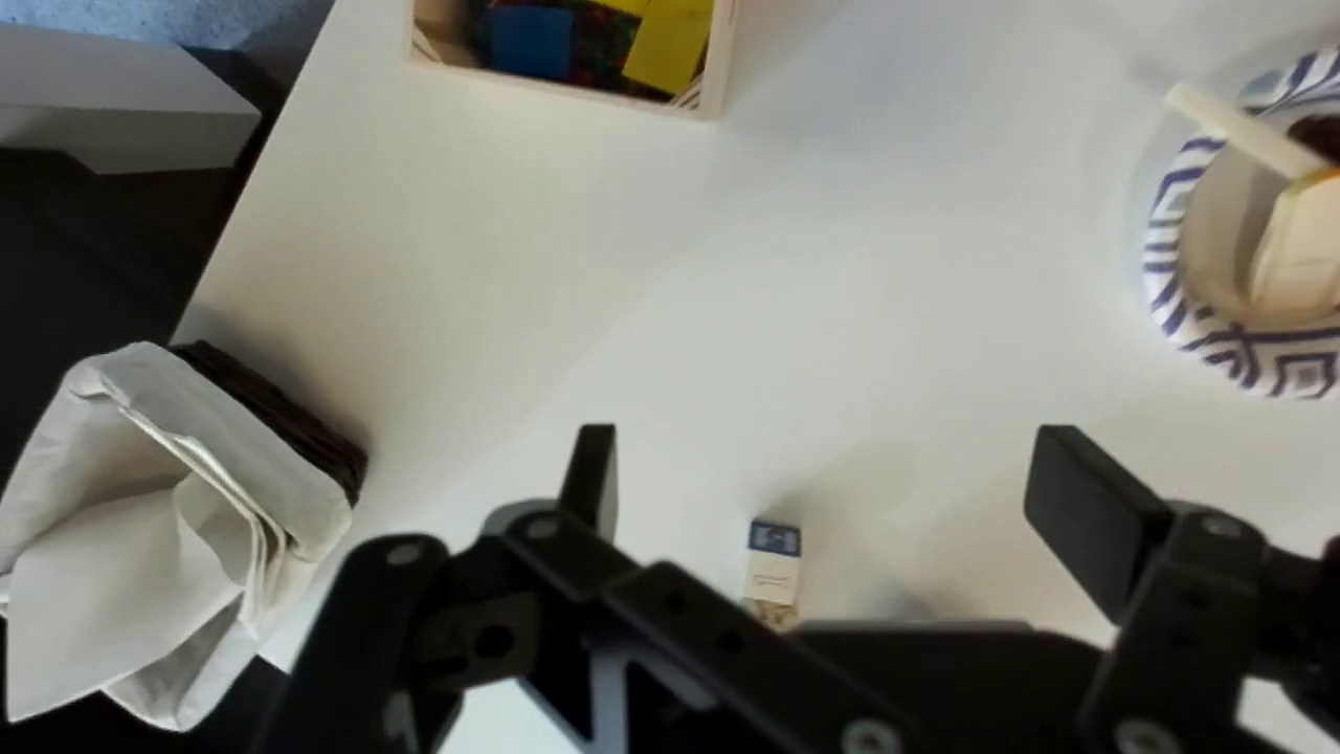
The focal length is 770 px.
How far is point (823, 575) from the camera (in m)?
0.441
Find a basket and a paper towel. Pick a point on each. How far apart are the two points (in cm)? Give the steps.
Basket: pixel (278, 411), depth: about 42.4 cm
Paper towel: pixel (114, 596), depth: about 40.7 cm
Gap in the image plane: about 12.5 cm
Depth gap = 42.4 - 40.7 = 1.7 cm
Distance = sqrt(gap in the image plane^2 + depth gap^2) = sqrt(12.5^2 + 1.7^2) = 12.6 cm
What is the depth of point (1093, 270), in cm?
37.2
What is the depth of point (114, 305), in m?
0.746
